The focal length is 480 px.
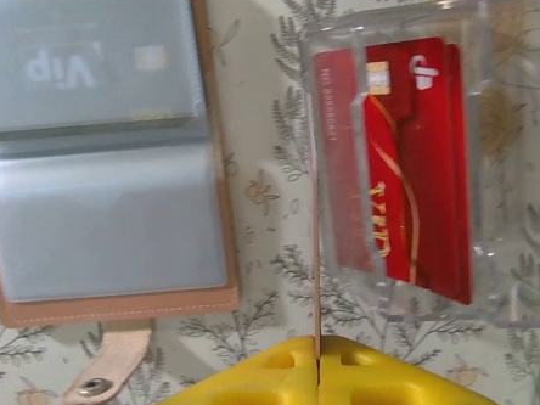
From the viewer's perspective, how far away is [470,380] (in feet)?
0.722

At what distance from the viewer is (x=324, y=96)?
175 millimetres

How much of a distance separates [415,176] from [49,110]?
0.451 ft

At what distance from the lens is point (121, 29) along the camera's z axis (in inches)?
6.87

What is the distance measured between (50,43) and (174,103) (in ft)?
0.162

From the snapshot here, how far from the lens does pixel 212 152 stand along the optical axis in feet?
0.621

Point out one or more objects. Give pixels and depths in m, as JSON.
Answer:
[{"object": "open tan leather card holder", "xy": [89, 118], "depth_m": 0.185}]

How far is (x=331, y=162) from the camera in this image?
7.04 inches

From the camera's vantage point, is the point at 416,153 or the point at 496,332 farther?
the point at 496,332

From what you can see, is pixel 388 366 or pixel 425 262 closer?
pixel 388 366

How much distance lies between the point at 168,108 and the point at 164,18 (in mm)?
32

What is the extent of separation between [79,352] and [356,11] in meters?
0.193

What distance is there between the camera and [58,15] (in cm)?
17.5

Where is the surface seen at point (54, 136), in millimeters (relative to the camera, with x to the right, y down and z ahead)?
(-83, -25, 188)

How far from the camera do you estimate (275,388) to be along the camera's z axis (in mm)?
72

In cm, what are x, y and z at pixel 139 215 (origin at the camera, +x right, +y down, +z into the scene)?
(-5.2, 0.5, 19.6)

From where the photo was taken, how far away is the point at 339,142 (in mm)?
171

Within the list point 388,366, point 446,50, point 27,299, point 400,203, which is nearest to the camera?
point 388,366
